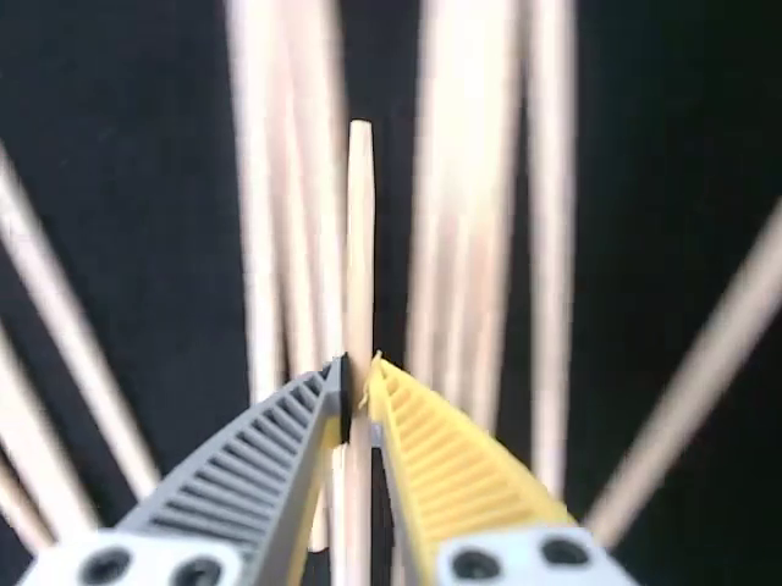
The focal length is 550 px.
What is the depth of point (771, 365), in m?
0.130
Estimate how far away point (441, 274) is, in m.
0.130
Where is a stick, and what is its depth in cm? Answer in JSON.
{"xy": [748, 305], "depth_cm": 12.7}
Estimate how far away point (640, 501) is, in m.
0.141
